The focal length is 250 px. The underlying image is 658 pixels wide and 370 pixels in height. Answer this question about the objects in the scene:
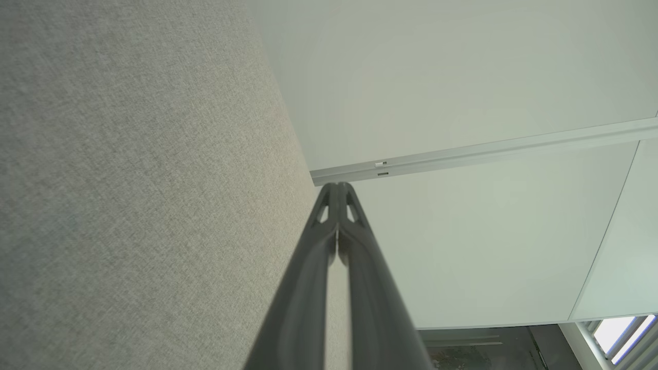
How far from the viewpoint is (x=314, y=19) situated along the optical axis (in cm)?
52.9

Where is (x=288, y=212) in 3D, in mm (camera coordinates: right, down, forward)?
(-51, 45, 315)

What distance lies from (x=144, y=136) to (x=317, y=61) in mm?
502

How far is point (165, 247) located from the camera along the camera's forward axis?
15.3 centimetres

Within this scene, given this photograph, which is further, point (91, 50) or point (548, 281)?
point (548, 281)

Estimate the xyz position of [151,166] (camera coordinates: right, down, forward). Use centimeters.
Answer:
(-10.7, -0.6, 15.0)

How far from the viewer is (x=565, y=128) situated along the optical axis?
1.905 feet

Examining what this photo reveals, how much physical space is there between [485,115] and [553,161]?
0.764 ft

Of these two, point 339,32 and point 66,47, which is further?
point 339,32

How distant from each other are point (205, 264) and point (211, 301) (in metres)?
0.03

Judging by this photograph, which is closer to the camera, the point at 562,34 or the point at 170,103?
the point at 170,103

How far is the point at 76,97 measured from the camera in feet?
0.38

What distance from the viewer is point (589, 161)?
60.3 cm

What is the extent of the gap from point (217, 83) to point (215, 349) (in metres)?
0.21

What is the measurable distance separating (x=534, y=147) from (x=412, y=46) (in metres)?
0.40

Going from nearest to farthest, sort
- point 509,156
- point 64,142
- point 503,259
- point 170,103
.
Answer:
point 64,142 → point 170,103 → point 509,156 → point 503,259

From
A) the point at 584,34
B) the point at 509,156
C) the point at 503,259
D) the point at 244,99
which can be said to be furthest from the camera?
the point at 503,259

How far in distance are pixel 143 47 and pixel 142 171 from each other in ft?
0.26

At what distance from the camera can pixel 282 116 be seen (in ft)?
1.16

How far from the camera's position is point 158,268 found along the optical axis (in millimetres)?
147

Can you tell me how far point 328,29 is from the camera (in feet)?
1.77

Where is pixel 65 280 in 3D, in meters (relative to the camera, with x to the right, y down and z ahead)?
(-0.118, 0.047, 0.106)

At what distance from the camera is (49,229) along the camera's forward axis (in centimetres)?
10.2
